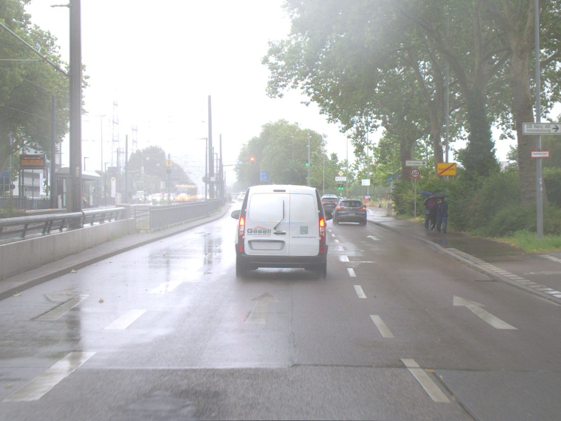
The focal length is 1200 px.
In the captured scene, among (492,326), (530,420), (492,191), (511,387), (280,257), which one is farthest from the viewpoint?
(492,191)

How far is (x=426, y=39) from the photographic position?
60254 mm

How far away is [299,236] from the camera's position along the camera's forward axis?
2185 centimetres

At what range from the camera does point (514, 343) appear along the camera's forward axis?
1290cm

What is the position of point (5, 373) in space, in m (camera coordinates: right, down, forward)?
(-2.32, 1.36, 10.15)

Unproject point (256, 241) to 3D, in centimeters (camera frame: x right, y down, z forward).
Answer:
(-44, 57, 2186)

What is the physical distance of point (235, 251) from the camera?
2186 centimetres

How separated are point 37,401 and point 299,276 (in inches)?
519

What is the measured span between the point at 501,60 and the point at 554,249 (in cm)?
2074

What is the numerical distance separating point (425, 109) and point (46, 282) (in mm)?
49638

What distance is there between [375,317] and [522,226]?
25.5 m

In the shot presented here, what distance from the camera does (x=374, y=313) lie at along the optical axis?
16.0 m

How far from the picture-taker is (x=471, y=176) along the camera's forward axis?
5156 cm

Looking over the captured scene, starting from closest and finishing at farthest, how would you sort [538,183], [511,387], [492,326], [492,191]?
[511,387] → [492,326] → [538,183] → [492,191]

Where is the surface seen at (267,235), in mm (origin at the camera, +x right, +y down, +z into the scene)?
(-238, 461, 21873)

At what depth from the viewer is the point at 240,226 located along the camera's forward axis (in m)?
21.9

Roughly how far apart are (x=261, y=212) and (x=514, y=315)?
6911mm

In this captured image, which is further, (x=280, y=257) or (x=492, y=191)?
(x=492, y=191)

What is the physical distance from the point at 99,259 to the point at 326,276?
20.6 ft

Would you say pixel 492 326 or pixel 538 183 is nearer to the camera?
pixel 492 326

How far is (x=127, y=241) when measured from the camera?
114 ft

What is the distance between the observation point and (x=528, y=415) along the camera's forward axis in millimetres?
8619

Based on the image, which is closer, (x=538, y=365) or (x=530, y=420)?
(x=530, y=420)
